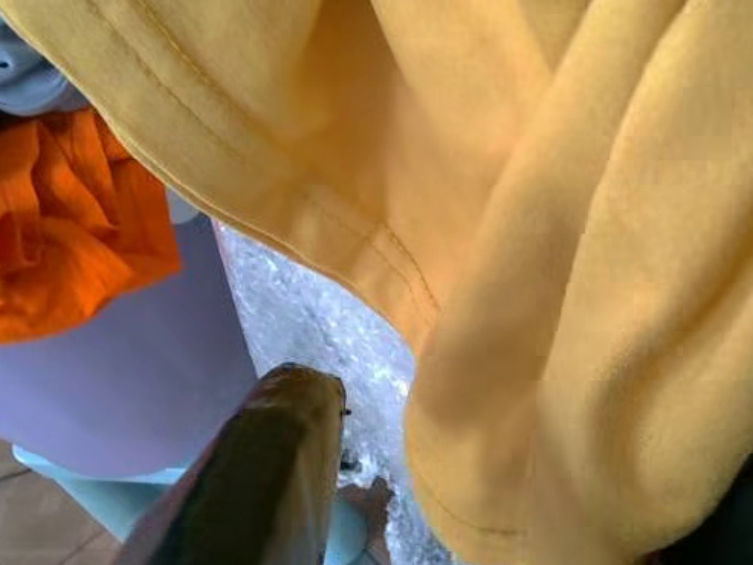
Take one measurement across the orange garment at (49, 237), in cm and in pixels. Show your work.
True size ≈ 10.7 cm
Edges: (21, 123), (71, 326)
Size in pixels = √((71 - 21)² + (326 - 123)²) = 209 px
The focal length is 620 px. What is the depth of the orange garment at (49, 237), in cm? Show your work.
Depth = focal length · true size / size in pixels = 620 · 10.7 / 209 = 31.7 cm
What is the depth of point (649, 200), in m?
0.060
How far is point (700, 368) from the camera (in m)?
0.060
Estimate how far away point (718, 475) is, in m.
0.062
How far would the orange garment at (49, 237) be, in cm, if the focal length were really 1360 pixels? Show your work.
Depth = focal length · true size / size in pixels = 1360 · 10.7 / 209 = 69.6 cm
